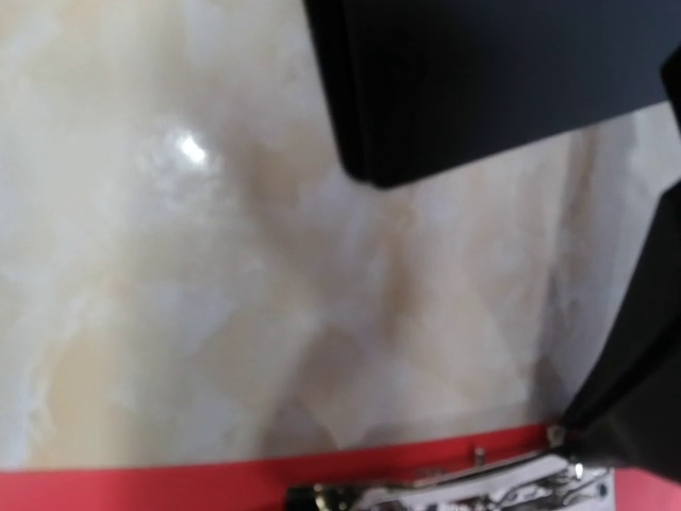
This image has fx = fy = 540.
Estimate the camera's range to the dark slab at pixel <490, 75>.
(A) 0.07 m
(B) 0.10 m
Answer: (B) 0.10 m
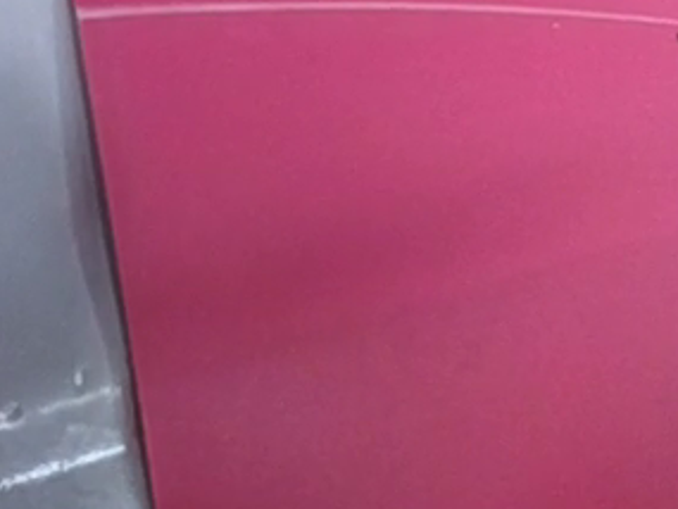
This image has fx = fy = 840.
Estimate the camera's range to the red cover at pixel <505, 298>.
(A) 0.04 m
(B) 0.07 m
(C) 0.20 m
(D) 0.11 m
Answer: (D) 0.11 m
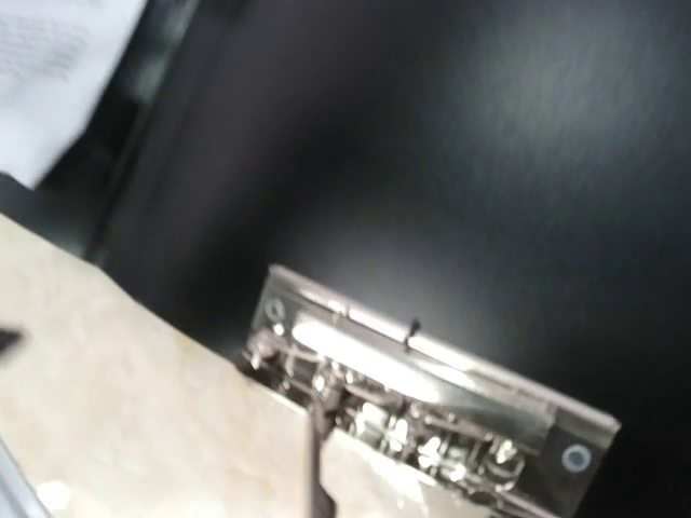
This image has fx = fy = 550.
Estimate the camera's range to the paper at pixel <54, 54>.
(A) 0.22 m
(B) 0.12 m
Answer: (A) 0.22 m
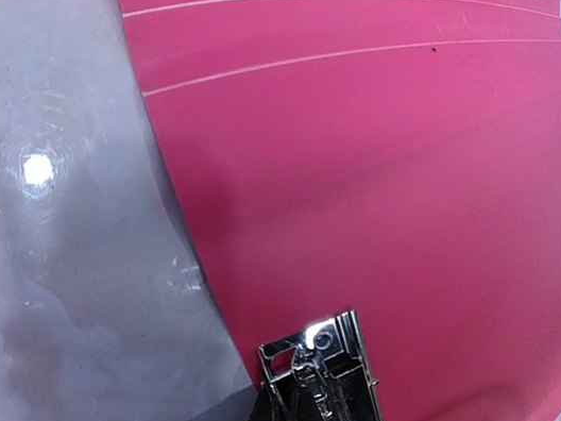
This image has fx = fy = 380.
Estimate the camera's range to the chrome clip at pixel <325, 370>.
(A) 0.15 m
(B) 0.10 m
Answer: (B) 0.10 m
